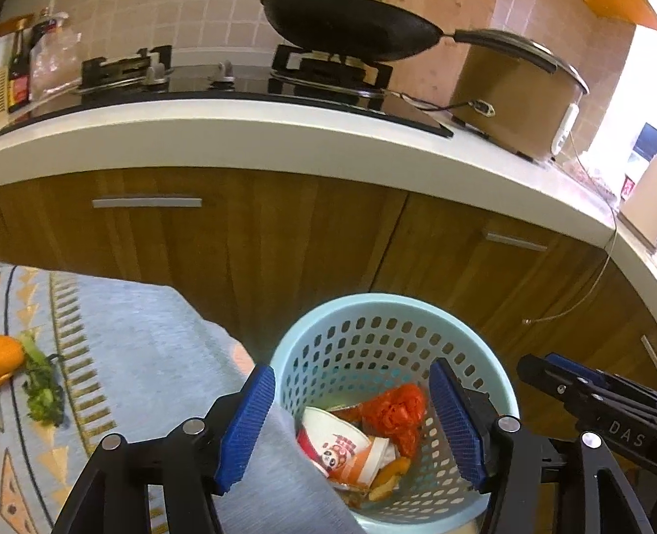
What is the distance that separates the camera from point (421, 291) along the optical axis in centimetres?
45.1

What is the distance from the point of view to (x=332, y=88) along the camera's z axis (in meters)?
0.41

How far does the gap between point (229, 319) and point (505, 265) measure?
0.45m

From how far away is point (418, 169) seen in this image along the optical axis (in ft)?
0.95

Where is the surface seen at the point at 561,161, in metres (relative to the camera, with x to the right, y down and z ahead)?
(0.675, -0.333, 0.656)

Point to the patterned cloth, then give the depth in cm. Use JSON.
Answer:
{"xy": [123, 329], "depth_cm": 18.8}

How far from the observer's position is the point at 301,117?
26.8cm

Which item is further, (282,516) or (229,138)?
(229,138)

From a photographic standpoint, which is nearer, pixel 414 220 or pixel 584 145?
pixel 414 220

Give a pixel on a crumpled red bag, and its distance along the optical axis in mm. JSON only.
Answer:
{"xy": [396, 410], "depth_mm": 357}

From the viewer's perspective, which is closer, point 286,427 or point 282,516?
point 282,516

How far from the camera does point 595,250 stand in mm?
409

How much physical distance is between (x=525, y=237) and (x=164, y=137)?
1.589 feet

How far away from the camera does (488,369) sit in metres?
0.30

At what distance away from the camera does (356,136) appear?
0.26 metres

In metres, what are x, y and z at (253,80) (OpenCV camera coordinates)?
(-0.118, -0.286, 0.387)

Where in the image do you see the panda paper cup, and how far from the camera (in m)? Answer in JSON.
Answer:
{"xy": [335, 448], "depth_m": 0.315}

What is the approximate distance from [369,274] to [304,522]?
326 millimetres

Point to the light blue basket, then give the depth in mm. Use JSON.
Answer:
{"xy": [392, 309], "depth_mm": 354}

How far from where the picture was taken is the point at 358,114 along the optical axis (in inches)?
12.85

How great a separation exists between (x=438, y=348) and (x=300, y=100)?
1.147 ft
